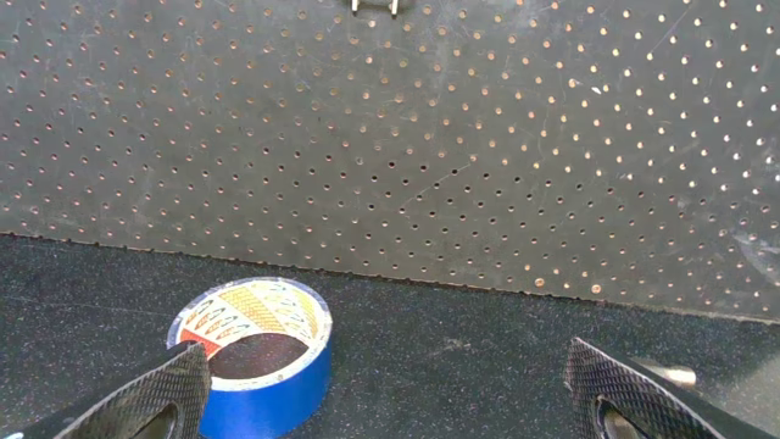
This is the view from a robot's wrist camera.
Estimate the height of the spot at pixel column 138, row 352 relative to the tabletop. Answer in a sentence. It's 0 mm up.
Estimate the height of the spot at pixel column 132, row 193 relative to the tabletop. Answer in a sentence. Its height is 54 mm.
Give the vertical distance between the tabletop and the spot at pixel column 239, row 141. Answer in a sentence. Its height is 108 mm.
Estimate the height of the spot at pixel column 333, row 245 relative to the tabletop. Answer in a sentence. It's 27 mm up.
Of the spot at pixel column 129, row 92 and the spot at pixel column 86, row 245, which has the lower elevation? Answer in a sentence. It's the spot at pixel column 86, row 245.
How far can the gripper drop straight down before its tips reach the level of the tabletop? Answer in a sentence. The tips are 151 mm up.
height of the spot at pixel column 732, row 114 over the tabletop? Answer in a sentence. It's 168 mm up.
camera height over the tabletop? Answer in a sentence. The camera is at 228 mm.
